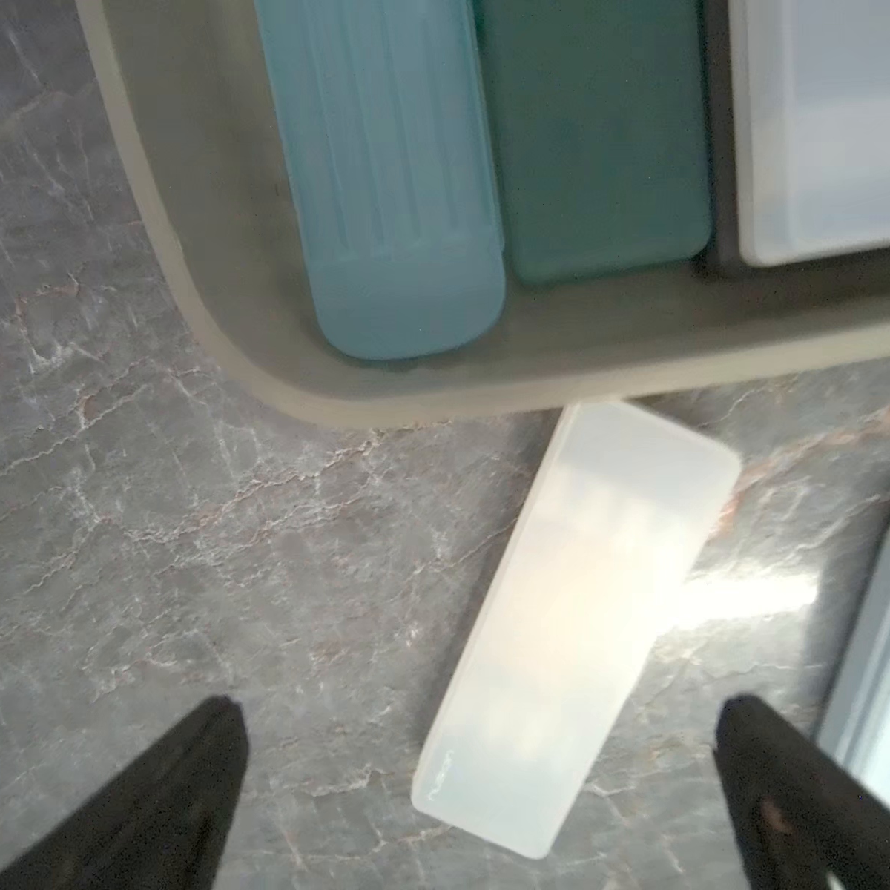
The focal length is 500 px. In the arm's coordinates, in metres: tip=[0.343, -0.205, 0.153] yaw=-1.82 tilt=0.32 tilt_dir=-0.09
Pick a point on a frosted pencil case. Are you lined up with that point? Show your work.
Frosted pencil case: pixel (572, 631)
Going straight down, the gripper lands at: (486, 510)
Offset right in the image ≈ 0.036 m
Offset up in the image ≈ -0.043 m
Image right, in the arm's axes = (cos(yaw), sin(yaw)) = (cos(-1.82), sin(-1.82)) = (-0.247, -0.969)
Image up, in the arm's axes = (-sin(yaw), cos(yaw)) = (0.969, -0.247)
Move = offset right · image right + offset up · image up = 0.036 · (-0.247, -0.969) + (-0.043) · (0.969, -0.247) = (-0.051, -0.024) m
Target = tip + move = (0.343, -0.205) + (-0.051, -0.024) = (0.292, -0.229) m
Length of the move = √((-0.051)² + (-0.024)²) = 0.056 m
Lined up (within 0.02 m)? 0.056 ≥ 0.02, so no
